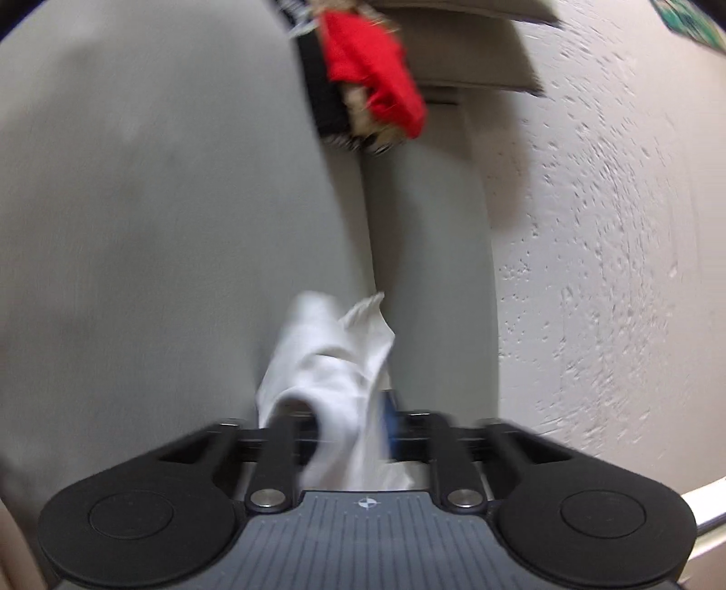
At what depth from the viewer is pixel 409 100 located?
387 mm

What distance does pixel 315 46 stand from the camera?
314 millimetres

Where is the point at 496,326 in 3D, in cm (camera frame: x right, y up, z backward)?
(28.7, -1.8, -71.6)

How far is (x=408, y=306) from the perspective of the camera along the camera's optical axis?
66.5 centimetres

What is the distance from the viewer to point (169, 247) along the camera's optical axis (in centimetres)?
14.0

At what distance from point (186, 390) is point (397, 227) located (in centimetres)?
56.3

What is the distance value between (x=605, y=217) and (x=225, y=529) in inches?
36.65

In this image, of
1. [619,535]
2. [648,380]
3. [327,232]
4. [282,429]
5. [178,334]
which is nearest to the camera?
[619,535]

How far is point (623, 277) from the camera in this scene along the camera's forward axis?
677 mm

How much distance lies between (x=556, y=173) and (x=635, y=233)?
0.27 metres

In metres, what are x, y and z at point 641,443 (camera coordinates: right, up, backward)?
(0.811, -0.369, -0.704)

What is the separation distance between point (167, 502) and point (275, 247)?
0.22 metres

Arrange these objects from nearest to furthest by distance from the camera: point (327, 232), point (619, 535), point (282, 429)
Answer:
1. point (619, 535)
2. point (282, 429)
3. point (327, 232)

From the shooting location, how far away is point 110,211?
0.334ft

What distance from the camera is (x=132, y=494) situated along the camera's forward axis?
2.00 inches

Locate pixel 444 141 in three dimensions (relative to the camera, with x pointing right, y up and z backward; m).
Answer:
(0.167, 0.388, -0.652)

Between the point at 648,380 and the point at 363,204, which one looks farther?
the point at 648,380

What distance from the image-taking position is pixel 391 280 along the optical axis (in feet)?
2.14

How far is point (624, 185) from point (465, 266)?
0.52m

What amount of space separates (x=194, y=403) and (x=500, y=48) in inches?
33.71

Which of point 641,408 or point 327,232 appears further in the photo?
point 641,408

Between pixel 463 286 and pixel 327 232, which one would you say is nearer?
pixel 327 232

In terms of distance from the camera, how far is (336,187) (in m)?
0.42
